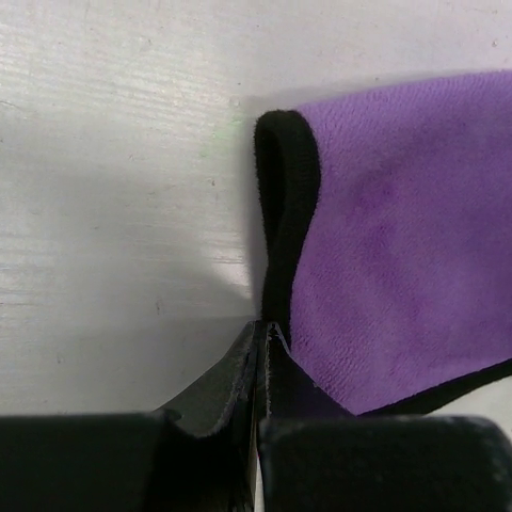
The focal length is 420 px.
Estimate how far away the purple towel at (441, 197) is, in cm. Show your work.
Real size: about 13.6 cm
Edge pixels: (436, 79), (451, 399)
Apparent size = sqrt((451 - 436)^2 + (399 - 79)^2) = 320 px
Depth = focal length * real size / apparent size = 420 * 13.6 / 320 = 17.9 cm
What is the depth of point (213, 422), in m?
0.07
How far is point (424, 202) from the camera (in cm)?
15.7
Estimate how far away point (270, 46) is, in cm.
12.8
